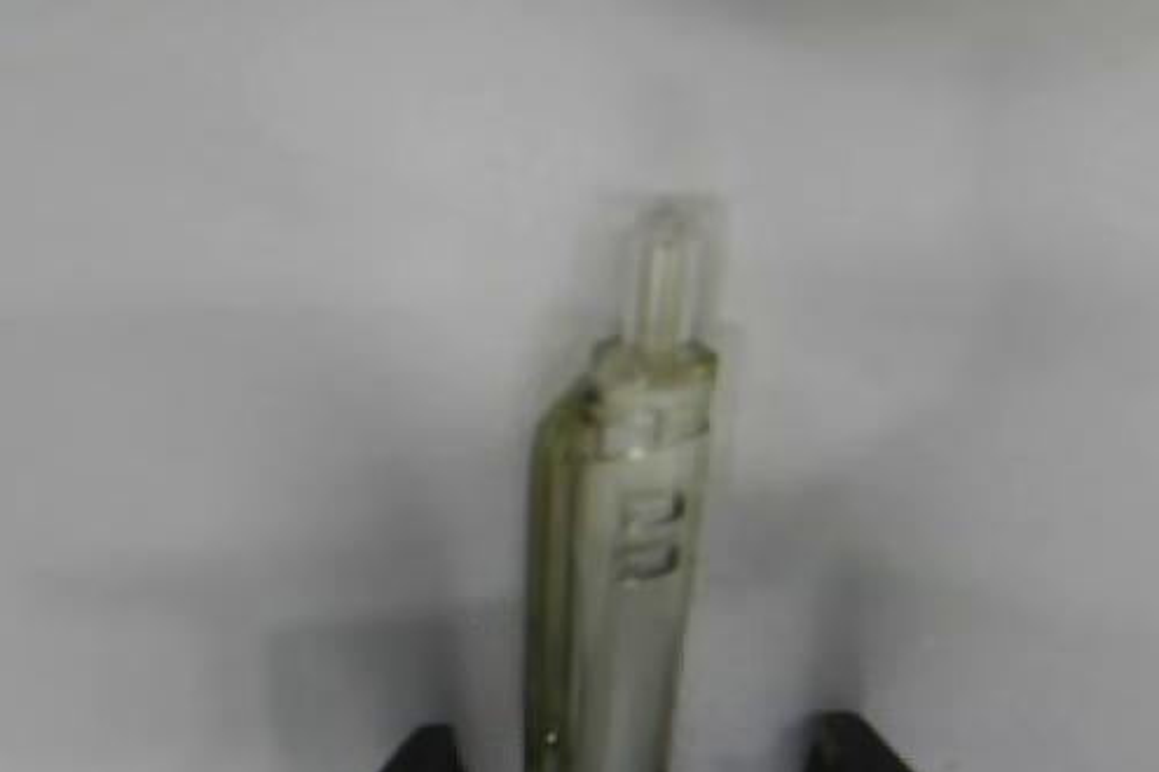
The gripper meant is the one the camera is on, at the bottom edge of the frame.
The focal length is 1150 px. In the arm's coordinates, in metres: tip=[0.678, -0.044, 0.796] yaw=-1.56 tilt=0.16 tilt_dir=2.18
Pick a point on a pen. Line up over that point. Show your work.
Pen: pixel (616, 700)
Where the gripper would land: (628, 755)
Offset right in the picture ≈ -0.001 m
Offset up in the picture ≈ 0.014 m
Picture right, in the arm's axes = (cos(yaw), sin(yaw)) = (cos(-1.56), sin(-1.56)) = (0.011, -1.000)
Picture up, in the arm's axes = (-sin(yaw), cos(yaw)) = (1.000, 0.011)
Move = offset right × picture right + offset up × picture up = -0.001 × (0.011, -1.000) + 0.014 × (1.000, 0.011) = (0.014, 0.001) m
New position = tip + move = (0.678, -0.044) + (0.014, 0.001) = (0.692, -0.043) m
Length of the move = √(0.014² + 0.001²) = 0.014 m
Already lined up (within 0.02 m)? 0.014 < 0.02, so yes
